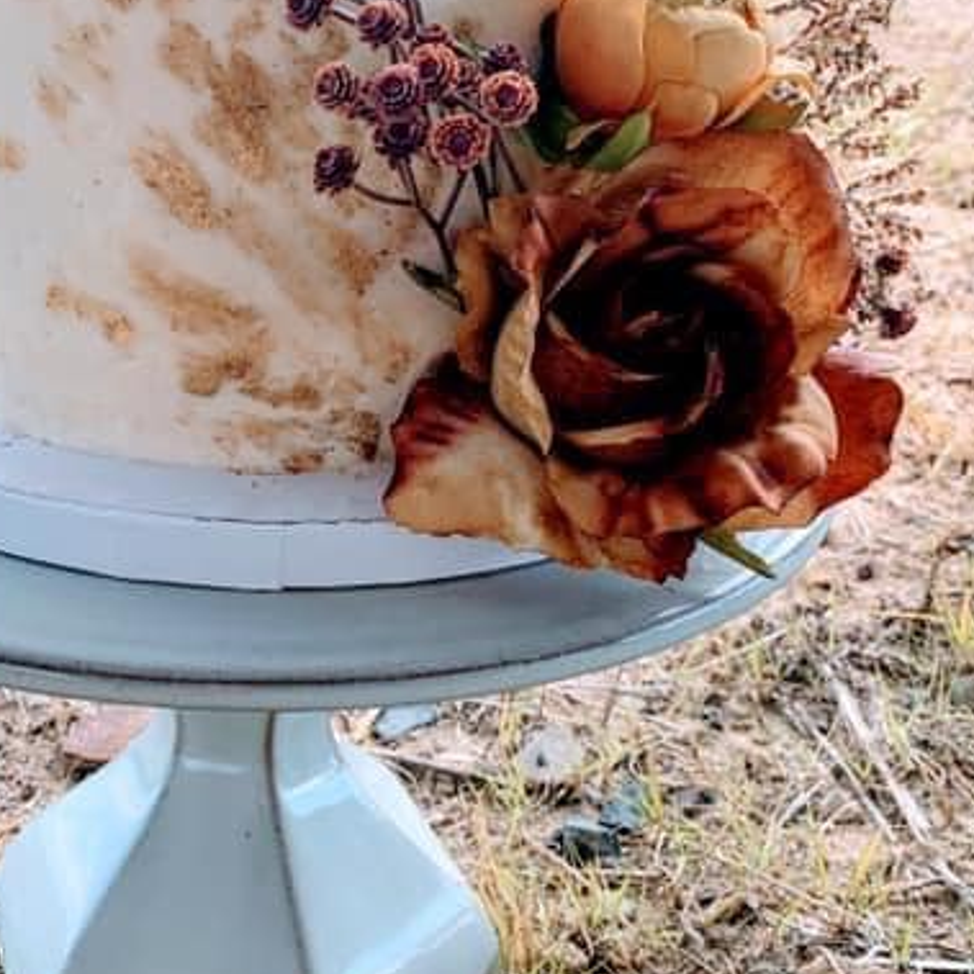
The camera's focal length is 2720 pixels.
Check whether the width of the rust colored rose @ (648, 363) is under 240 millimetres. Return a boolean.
True
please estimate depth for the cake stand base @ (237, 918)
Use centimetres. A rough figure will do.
~63 centimetres
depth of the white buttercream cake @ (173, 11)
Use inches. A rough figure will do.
~20 inches
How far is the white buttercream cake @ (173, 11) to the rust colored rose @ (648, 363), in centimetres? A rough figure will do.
~11 centimetres
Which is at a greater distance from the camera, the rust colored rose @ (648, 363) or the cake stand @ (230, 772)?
The cake stand
